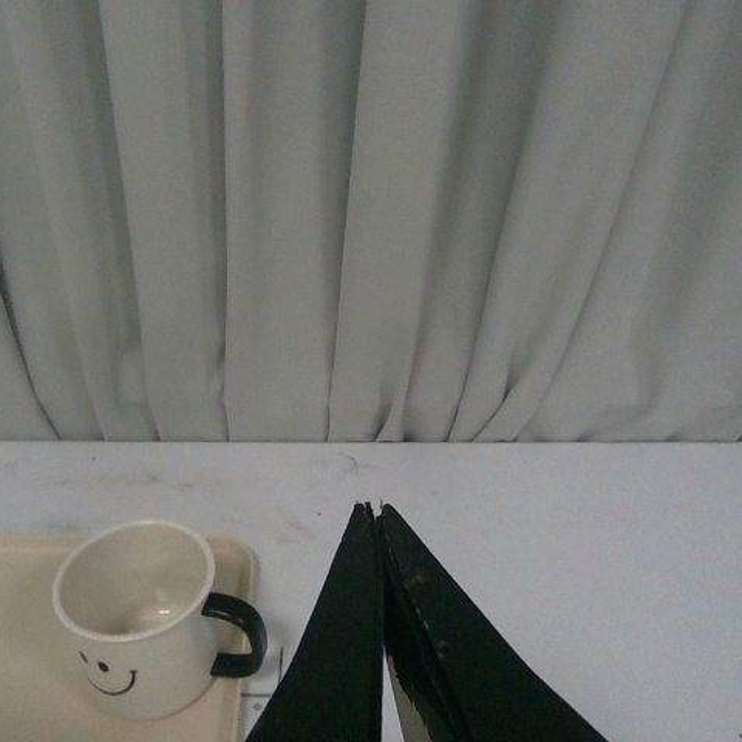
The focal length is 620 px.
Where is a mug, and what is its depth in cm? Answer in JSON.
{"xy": [135, 599], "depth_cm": 44.1}
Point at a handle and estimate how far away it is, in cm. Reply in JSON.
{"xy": [224, 606], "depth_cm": 36.2}
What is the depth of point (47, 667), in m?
0.41
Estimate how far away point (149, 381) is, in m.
0.58
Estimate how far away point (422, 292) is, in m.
0.51
